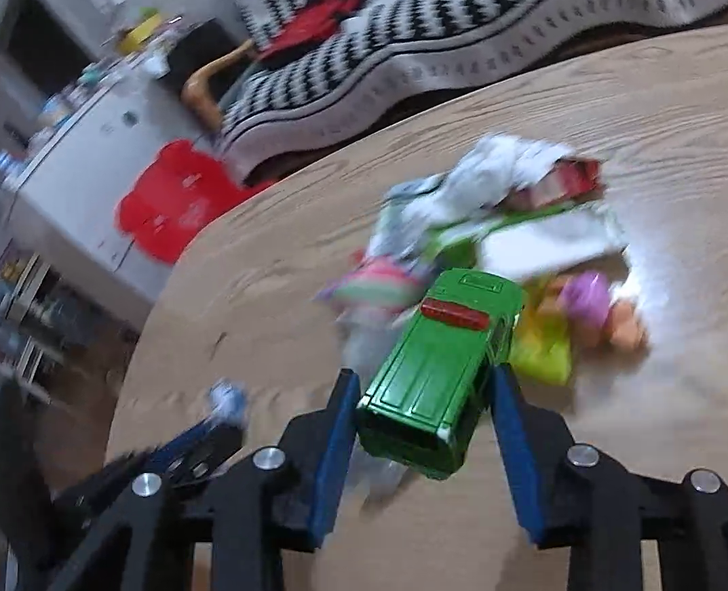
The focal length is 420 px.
Operator: What's the as-the-crow-flies distance from pixel (x=93, y=167) to pixel (x=399, y=219), in cm? Digits only.
Robot: 129.5
Operator: Check whether the camera can see a green toy car. Reply YES or NO.
Robot: YES
Operator: How far from the camera would you say pixel (x=338, y=73) is, in cm? Digits only.
Robot: 84.4
